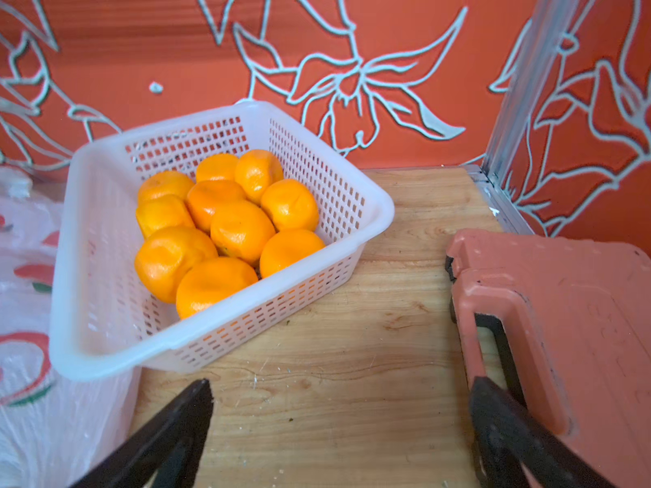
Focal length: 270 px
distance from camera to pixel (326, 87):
18 inches
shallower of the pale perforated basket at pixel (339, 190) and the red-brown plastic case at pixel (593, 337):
the red-brown plastic case
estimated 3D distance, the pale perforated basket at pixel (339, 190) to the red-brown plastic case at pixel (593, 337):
10 inches
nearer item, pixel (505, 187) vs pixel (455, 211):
pixel (455, 211)
